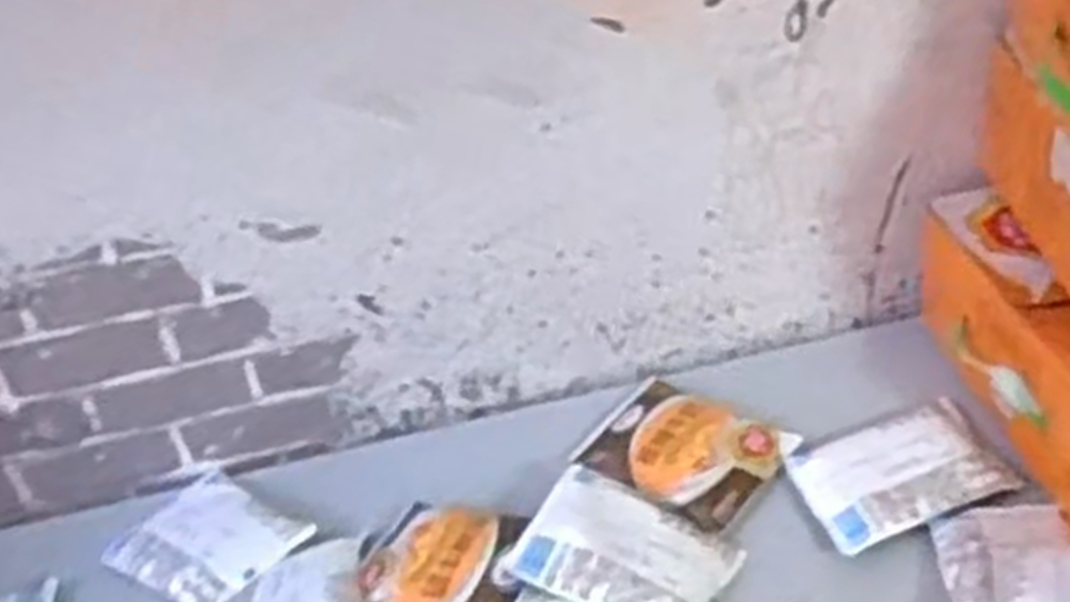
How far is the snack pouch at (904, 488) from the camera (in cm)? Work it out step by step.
Endpoints: (811, 512), (984, 443)
Real span ≈ 12.4 cm
Span in the image = √((984 − 811)² + (512 − 443)²) = 186 px
Focal length ≈ 1330 px
Distance from the camera = focal length × real span / span in the image = 1330 × 12.4 / 186 = 88.7 cm
